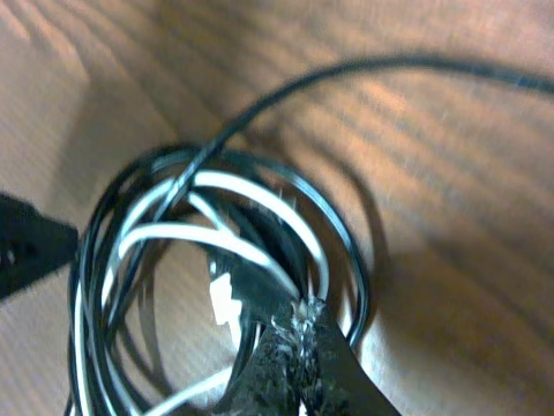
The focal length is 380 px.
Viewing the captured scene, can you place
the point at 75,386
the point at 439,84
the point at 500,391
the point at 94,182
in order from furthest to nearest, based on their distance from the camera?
the point at 94,182 → the point at 75,386 → the point at 439,84 → the point at 500,391

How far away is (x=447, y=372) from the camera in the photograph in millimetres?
114

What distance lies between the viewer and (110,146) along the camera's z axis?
18.3 cm

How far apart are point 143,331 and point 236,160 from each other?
8.3cm

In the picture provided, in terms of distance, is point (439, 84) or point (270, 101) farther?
point (270, 101)

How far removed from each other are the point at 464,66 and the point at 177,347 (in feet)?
0.493

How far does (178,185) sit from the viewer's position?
0.139 meters

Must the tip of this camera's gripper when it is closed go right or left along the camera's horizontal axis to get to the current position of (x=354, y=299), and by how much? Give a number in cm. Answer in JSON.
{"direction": "right", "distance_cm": 2.3}

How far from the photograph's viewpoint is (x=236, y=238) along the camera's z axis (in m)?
0.129

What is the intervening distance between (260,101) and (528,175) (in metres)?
0.100

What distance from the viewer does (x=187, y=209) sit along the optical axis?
0.490ft

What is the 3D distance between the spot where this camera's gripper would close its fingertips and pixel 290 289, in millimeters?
26

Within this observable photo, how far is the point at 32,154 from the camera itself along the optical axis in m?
0.203

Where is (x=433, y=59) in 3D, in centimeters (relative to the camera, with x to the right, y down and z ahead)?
(5.6, -5.3, 13.1)

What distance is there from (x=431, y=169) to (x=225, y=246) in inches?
2.96

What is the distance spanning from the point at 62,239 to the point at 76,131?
0.254ft

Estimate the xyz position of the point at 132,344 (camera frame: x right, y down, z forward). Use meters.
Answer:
(-0.061, 0.058, 0.160)

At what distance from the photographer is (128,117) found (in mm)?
181

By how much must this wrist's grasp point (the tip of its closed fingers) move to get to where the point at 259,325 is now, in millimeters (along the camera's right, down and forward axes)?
(-10, 5, 31)

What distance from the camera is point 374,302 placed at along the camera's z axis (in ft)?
0.411

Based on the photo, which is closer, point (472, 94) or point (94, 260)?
point (472, 94)

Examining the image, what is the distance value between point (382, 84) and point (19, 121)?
7.76 inches

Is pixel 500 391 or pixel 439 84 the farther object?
pixel 439 84

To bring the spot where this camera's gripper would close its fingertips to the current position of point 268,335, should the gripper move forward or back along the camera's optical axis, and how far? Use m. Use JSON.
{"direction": "back", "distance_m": 0.018}

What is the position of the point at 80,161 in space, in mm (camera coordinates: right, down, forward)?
(-97, -23, 189)

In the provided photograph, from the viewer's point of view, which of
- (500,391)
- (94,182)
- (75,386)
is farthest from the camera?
(94,182)

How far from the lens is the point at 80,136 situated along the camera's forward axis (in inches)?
7.55
